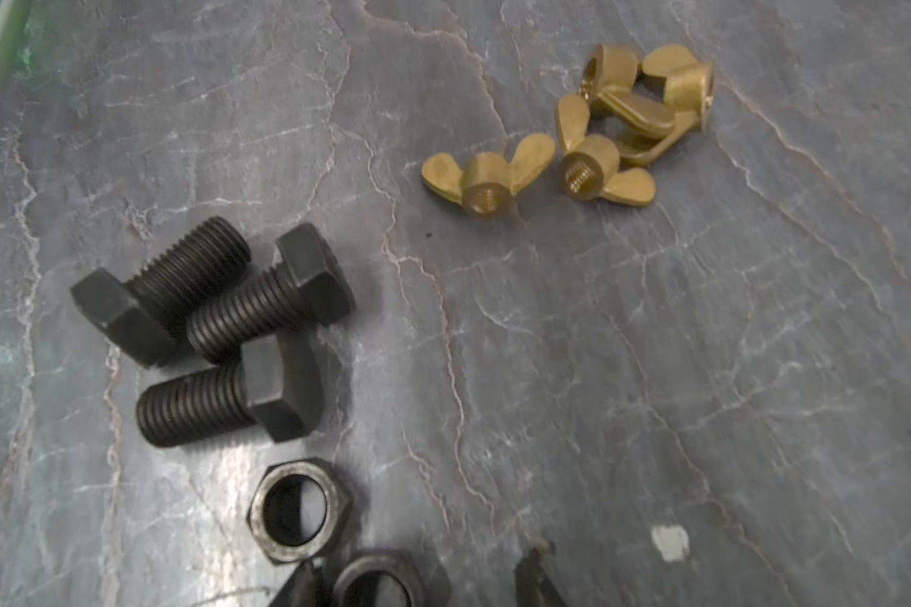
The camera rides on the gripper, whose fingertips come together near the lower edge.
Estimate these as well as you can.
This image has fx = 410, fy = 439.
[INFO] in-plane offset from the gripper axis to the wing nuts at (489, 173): 0.023 meters to the right / 0.079 meters up
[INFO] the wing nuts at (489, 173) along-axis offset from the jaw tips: 0.066 meters
